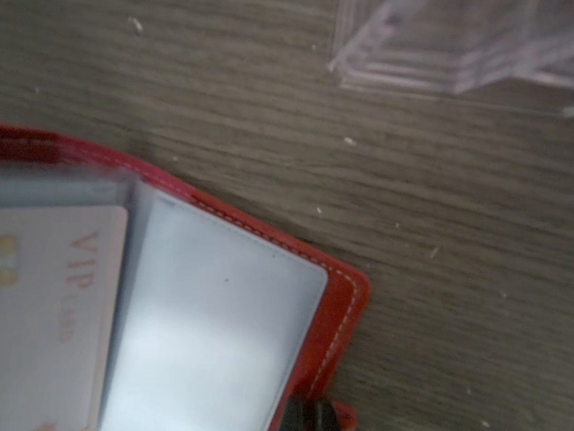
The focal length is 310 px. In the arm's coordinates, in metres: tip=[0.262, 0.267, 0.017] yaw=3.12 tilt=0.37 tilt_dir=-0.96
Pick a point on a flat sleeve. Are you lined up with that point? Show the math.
Flat sleeve: pixel (215, 340)
Going straight down, the gripper lands at: (311, 405)
Gap right in the image ~ -0.031 m
Gap up in the image ~ 0.018 m
Image right, in the arm's axes = (cos(yaw), sin(yaw)) = (cos(3.12), sin(3.12)) = (-1.000, 0.022)
Image up, in the arm's axes = (-sin(yaw), cos(yaw)) = (-0.022, -1.000)
Move = gap right * image right + gap up * image up = -0.031 * (-1.000, 0.022) + 0.018 * (-0.022, -1.000) = (0.031, -0.019) m
New position = tip + move = (0.262, 0.267) + (0.031, -0.019) = (0.293, 0.248) m
Distance to move = sqrt(0.031**2 + (-0.019)**2) = 0.036 m
Lined up (within 0.02 m)? 0.036 >= 0.02, so no
